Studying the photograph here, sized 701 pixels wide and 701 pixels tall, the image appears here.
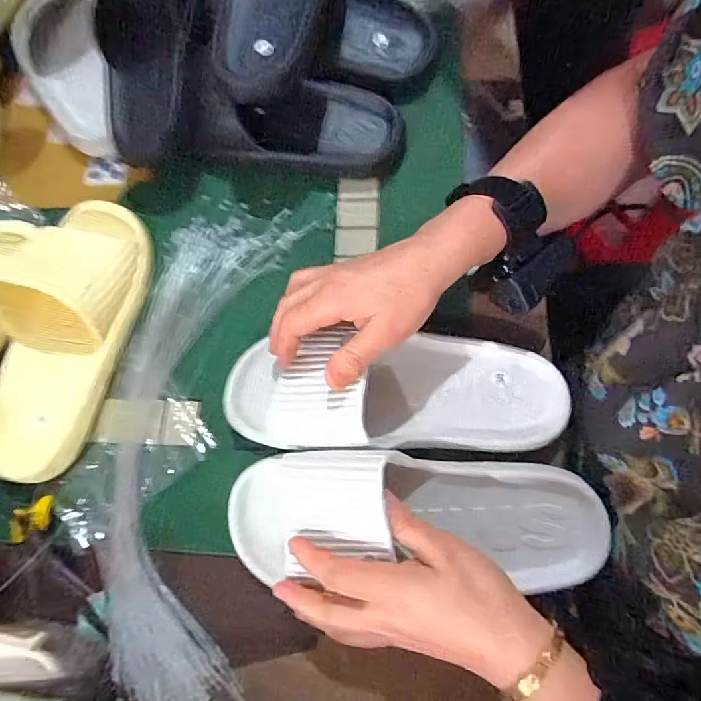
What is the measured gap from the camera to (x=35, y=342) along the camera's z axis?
1.325 feet

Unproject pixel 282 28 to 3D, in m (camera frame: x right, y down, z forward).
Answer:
(-0.065, -0.309, 0.433)

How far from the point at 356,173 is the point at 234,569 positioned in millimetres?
370

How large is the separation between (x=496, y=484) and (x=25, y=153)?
2.052ft

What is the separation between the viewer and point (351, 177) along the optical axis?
0.444 metres

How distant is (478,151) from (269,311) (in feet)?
0.851

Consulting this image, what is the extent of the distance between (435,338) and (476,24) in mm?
375

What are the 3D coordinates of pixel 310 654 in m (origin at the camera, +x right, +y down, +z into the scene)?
(-0.029, 0.223, 0.331)

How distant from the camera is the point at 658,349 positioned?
27.2cm

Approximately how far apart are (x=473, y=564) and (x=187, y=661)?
0.228 metres

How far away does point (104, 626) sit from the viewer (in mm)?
337

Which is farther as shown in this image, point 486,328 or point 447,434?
point 486,328

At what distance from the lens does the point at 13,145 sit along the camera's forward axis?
0.534 m

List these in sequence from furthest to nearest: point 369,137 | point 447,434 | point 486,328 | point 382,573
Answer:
1. point 369,137
2. point 486,328
3. point 447,434
4. point 382,573

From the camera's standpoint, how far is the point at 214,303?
416mm

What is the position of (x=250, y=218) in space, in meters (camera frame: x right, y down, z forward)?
(-0.098, -0.130, 0.445)

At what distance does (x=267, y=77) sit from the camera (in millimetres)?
434

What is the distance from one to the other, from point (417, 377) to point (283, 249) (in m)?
0.181

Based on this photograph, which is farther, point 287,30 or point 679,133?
point 287,30

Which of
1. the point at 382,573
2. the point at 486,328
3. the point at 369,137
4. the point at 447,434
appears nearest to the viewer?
the point at 382,573

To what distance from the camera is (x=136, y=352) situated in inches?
16.21

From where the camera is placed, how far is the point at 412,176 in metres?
0.442

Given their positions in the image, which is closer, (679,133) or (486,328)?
(679,133)
